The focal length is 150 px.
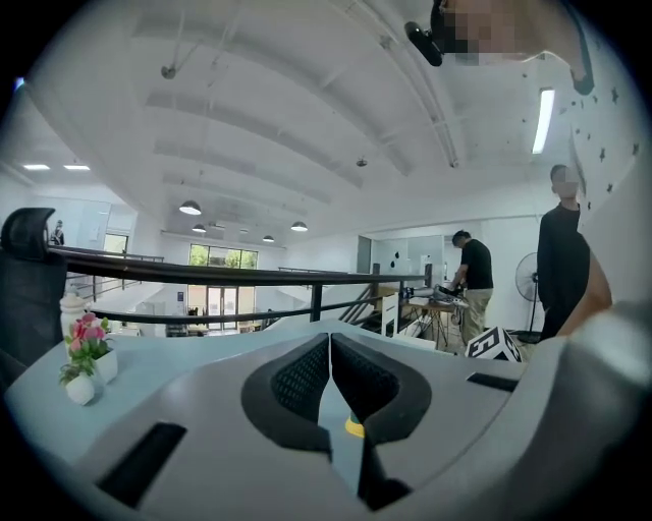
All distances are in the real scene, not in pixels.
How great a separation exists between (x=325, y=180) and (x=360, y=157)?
1.403 meters

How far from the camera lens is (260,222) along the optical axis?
20.984ft

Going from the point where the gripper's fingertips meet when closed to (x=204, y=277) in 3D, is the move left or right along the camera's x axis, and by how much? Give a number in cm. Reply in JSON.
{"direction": "left", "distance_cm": 52.9}

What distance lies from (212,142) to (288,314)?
4136 millimetres

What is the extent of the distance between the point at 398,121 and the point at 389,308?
3.035 m

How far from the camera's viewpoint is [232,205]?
4.991 meters

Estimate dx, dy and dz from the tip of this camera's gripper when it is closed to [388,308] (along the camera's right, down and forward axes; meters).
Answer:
(0.517, 0.384, 1.131)

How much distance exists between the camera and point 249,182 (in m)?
4.108

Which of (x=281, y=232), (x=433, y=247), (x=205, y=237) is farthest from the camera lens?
(x=281, y=232)

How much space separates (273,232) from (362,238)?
3970mm

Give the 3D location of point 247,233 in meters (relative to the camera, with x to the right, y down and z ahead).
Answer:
(-3.439, -1.059, 6.116)

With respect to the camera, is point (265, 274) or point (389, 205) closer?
point (265, 274)

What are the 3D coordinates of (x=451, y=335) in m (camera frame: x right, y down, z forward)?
(2.366, 1.474, 2.288)

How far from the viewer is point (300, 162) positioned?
3.557 m

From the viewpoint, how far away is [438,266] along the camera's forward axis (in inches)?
168.29

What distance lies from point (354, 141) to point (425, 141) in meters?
1.464

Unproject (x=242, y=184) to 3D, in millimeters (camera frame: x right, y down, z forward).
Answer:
(-2637, -2302, 4197)

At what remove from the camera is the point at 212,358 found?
14.28 inches

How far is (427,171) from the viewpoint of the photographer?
3.090m

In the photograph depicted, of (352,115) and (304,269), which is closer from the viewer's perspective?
(352,115)

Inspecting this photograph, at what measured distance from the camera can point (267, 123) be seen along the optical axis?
92.12 inches

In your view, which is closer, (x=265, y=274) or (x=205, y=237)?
(x=265, y=274)

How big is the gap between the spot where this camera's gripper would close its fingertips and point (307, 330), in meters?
0.682

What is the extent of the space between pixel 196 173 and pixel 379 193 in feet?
17.092

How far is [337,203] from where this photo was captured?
5341 mm

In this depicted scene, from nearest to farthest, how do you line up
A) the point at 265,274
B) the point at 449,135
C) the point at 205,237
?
the point at 265,274
the point at 449,135
the point at 205,237

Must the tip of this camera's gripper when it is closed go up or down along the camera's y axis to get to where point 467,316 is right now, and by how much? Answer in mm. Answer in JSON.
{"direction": "down", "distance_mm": 581}
